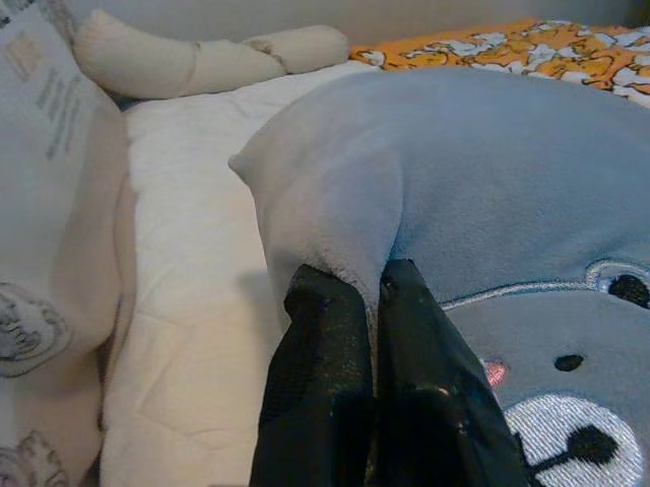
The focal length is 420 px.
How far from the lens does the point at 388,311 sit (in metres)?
0.074

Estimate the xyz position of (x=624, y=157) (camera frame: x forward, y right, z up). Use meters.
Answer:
(0.119, 0.086, 0.025)

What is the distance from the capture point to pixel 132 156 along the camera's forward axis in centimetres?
79.1

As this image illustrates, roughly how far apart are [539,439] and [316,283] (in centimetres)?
5.1

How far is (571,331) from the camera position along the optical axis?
97 millimetres

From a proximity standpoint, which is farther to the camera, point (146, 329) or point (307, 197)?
point (146, 329)

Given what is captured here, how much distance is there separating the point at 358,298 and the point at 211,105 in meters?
1.031

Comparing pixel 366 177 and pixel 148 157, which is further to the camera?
pixel 148 157

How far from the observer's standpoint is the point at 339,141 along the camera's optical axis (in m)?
0.126

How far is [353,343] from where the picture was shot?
0.066 m

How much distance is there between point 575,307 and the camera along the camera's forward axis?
102mm

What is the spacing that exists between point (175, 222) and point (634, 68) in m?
1.042

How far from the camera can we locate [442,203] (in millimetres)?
108

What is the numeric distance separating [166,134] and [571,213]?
887 millimetres

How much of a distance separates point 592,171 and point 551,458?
7.9cm

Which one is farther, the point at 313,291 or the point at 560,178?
the point at 560,178

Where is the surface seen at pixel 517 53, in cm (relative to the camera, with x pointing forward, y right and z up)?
(112.7, 51.7, 52.4)

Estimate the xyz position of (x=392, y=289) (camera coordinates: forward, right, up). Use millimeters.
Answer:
(81, 12, -9)

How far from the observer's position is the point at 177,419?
0.337 m

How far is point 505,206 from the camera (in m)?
0.110

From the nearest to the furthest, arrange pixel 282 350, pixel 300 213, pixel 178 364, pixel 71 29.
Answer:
pixel 282 350
pixel 300 213
pixel 178 364
pixel 71 29

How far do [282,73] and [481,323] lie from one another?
1.198 metres

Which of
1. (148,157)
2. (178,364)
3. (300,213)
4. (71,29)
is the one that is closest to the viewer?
(300,213)
